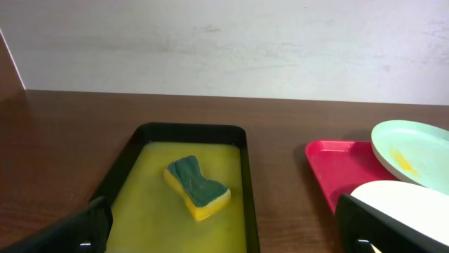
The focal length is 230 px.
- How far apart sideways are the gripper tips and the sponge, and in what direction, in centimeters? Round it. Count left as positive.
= +3
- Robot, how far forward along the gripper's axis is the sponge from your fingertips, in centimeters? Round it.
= 16
